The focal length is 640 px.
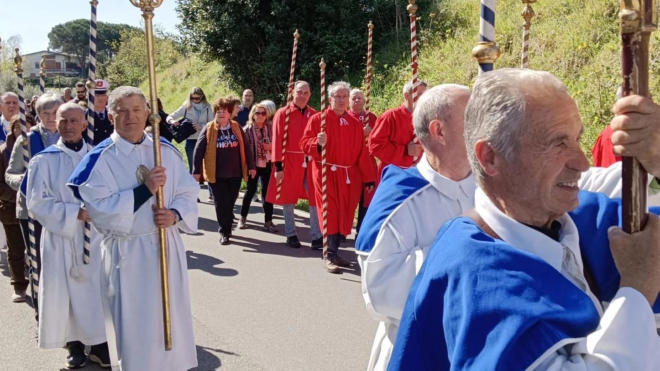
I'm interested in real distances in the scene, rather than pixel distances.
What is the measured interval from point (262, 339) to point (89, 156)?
2.11 meters

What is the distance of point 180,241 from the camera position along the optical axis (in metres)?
4.33

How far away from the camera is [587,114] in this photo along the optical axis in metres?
8.79

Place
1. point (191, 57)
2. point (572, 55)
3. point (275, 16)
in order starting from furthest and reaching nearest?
point (191, 57) > point (275, 16) > point (572, 55)

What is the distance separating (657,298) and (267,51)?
15295 mm

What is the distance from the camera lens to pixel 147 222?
4.12 m

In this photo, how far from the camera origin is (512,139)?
1630 millimetres

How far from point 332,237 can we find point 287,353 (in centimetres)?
259

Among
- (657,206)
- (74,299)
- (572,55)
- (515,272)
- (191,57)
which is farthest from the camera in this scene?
(191,57)

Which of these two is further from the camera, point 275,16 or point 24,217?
point 275,16

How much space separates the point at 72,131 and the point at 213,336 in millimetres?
2019

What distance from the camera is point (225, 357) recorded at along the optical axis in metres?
4.96

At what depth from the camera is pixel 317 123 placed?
25.6ft

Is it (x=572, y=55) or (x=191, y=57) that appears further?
(x=191, y=57)

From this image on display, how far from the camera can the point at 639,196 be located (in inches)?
60.4

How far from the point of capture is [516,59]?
11453mm

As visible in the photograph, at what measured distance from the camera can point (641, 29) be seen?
149cm

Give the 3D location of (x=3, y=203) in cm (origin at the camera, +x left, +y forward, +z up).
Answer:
(325, 638, -18)

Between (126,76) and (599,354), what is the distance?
1327 inches

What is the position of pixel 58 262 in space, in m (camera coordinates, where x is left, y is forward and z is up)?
(2.11, 4.98, -0.60)

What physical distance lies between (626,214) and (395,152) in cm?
574

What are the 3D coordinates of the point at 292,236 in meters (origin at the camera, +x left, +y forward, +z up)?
(0.50, 8.52, -0.67)

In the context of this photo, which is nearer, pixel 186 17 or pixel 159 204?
pixel 159 204
